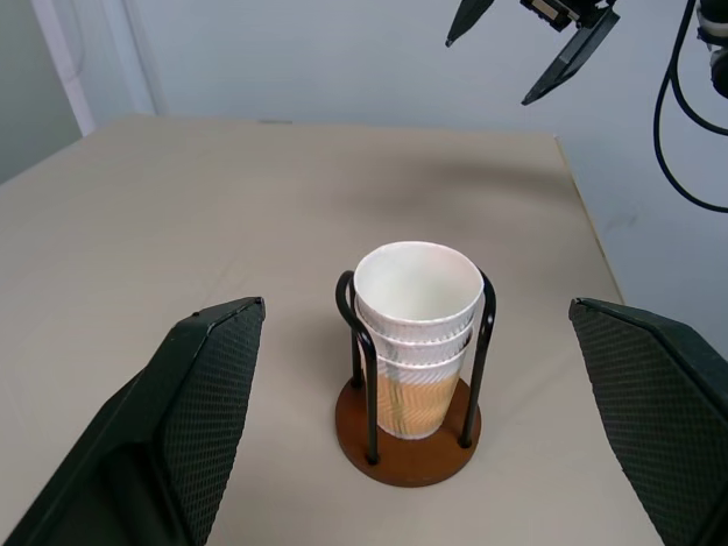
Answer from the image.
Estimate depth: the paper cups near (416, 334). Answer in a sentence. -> The camera depth at the paper cups near (416, 334) is 23.3 centimeters.
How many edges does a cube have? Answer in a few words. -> Twelve edges
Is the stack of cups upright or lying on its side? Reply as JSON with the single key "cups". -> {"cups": "upright"}
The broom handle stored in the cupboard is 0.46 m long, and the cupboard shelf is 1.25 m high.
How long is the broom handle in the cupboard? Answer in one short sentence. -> The broom handle is 0.46 m long.
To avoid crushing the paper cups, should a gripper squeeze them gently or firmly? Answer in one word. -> Gently
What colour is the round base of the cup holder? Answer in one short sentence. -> The round base is brown.
